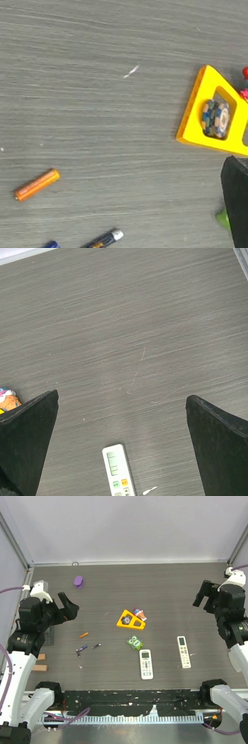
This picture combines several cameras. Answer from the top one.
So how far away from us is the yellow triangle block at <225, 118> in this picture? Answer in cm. The yellow triangle block at <225, 118> lies at roughly 44.9 centimetres from the camera.
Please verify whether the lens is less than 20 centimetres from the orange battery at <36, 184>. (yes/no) no
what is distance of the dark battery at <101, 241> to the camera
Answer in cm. The depth of the dark battery at <101, 241> is 37.5 centimetres.
